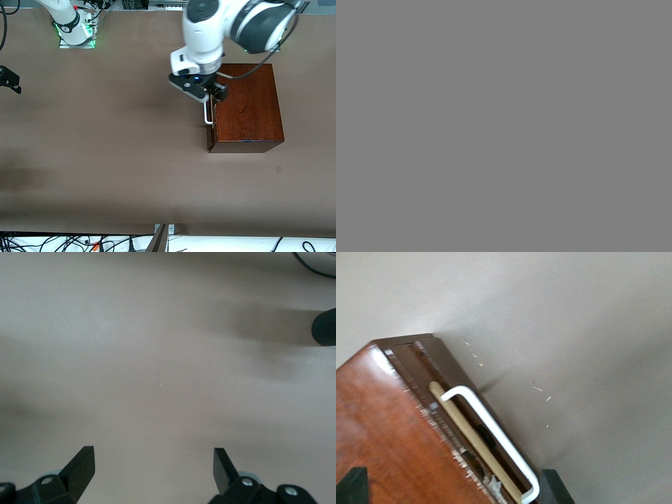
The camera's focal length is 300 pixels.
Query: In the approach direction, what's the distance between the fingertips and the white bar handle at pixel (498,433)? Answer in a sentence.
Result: In the gripper's forward direction, the gap from the tips to the white bar handle at pixel (498,433) measures 17.5 centimetres.
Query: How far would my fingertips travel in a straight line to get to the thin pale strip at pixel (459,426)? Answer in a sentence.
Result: Measured from the fingertips, the thin pale strip at pixel (459,426) is 17.5 centimetres away.
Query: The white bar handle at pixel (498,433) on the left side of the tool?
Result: No
